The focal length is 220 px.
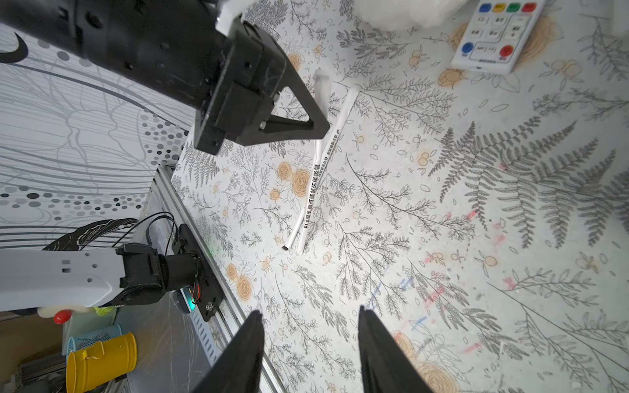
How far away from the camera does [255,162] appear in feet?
1.269

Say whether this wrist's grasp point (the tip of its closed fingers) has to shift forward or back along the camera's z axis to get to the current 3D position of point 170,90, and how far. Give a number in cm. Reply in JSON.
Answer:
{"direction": "forward", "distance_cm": 3.4}

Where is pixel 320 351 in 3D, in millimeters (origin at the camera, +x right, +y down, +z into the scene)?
(11, 190, 290)

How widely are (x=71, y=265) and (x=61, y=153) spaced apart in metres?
0.332

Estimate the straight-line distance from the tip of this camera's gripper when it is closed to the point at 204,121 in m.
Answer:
0.113

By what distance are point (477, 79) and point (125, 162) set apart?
717mm

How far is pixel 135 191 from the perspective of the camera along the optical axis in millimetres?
610

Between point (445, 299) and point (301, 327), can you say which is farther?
point (301, 327)

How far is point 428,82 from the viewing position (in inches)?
9.39

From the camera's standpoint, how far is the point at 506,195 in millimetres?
197

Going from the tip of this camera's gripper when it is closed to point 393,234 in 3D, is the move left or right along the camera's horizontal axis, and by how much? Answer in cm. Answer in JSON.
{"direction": "right", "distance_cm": 9.2}

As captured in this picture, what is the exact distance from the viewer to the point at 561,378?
17.1cm

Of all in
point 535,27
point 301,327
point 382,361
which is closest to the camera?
point 382,361

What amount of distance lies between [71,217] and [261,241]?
1.778ft

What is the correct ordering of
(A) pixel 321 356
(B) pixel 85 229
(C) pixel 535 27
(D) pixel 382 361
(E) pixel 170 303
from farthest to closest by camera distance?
(B) pixel 85 229, (E) pixel 170 303, (A) pixel 321 356, (C) pixel 535 27, (D) pixel 382 361

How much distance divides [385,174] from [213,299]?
0.370 meters

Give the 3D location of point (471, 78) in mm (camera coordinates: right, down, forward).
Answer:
(158, -109, 217)

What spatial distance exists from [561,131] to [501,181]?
0.175ft

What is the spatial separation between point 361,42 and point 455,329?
1.064ft

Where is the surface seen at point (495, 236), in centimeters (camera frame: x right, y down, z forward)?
(16.6, 3.4, 19.9)

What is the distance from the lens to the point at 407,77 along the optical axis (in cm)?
25.2

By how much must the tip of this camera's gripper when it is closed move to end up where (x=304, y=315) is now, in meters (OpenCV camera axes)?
(-0.010, 0.104, 0.212)

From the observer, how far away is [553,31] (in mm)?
187

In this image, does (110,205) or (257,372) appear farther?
(110,205)

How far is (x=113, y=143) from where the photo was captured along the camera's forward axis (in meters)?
0.517

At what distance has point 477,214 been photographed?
208 millimetres

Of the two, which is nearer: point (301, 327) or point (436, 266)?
point (436, 266)
